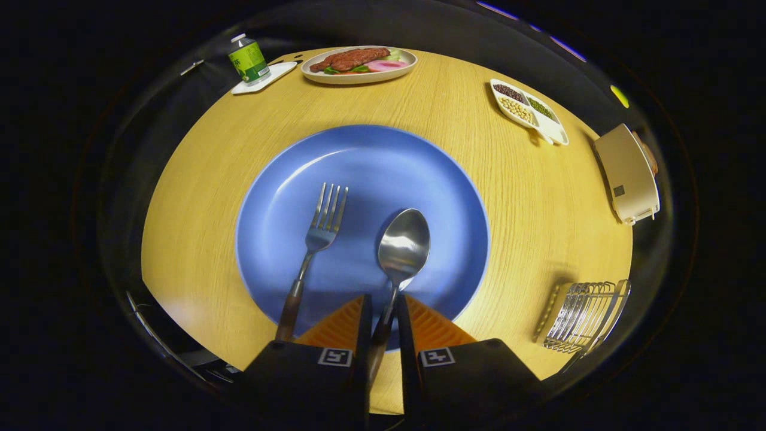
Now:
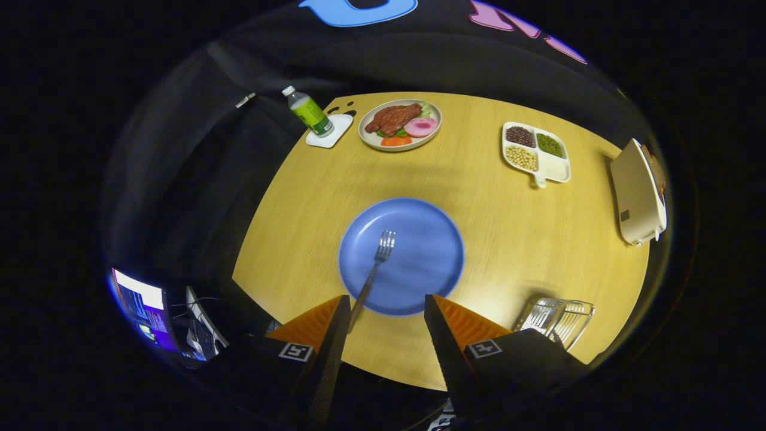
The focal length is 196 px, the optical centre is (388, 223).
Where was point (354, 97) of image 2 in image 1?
[306, 51]
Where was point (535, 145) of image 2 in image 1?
[527, 104]
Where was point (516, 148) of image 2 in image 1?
[510, 101]
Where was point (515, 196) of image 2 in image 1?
[519, 149]
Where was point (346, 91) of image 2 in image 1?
[299, 49]
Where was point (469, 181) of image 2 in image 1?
[458, 123]
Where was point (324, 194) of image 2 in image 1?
[236, 142]
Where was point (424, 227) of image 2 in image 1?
[399, 177]
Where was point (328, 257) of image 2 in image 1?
[229, 241]
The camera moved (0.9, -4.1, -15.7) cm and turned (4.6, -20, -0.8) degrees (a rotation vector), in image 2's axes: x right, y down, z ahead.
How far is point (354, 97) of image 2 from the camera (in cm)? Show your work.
Match in image 1: (306, 51)
Lens distortion: too large to triangulate
Depth by eye ≈ 56.6 cm
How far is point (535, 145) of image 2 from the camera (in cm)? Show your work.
Match in image 1: (527, 104)
Lens distortion: too large to triangulate
Depth by eye ≈ 29.6 cm
